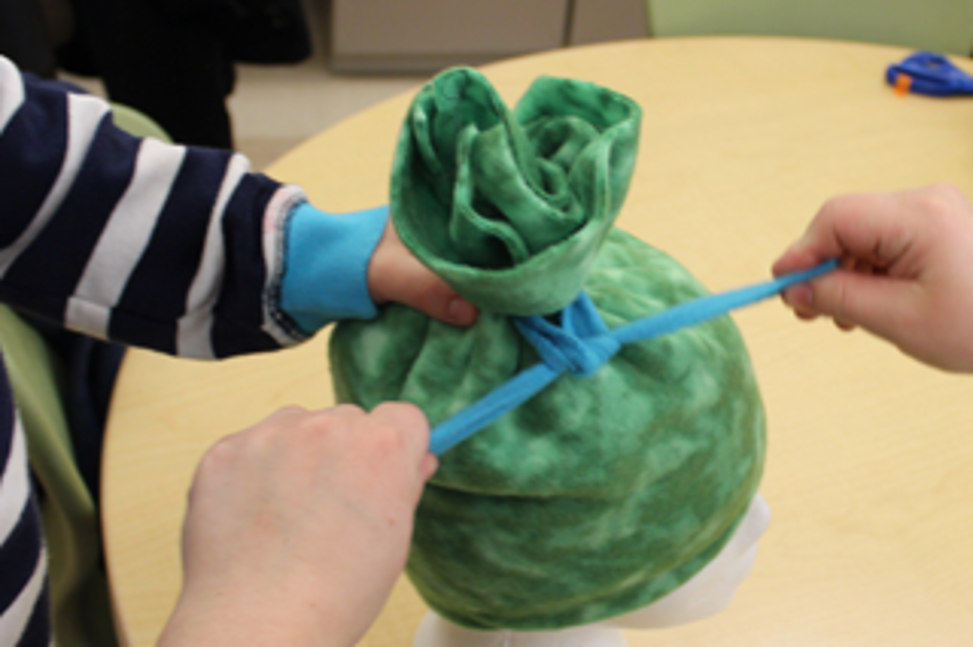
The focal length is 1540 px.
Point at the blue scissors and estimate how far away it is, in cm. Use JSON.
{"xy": [953, 83], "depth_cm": 144.3}
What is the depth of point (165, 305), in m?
0.77
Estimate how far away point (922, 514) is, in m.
0.93
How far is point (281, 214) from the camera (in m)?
0.77
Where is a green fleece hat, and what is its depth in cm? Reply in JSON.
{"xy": [573, 441], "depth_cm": 65.1}
